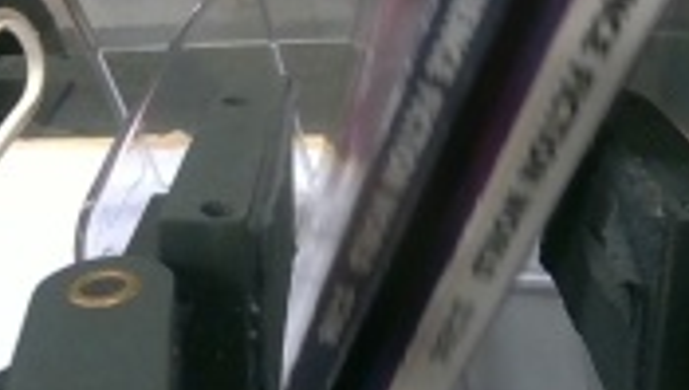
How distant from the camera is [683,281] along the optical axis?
0.243 feet

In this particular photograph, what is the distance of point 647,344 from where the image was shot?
7.8 centimetres

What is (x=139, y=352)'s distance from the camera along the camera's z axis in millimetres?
63

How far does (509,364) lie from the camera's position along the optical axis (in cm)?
30.8

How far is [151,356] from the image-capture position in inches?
2.49

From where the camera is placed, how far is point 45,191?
389 mm
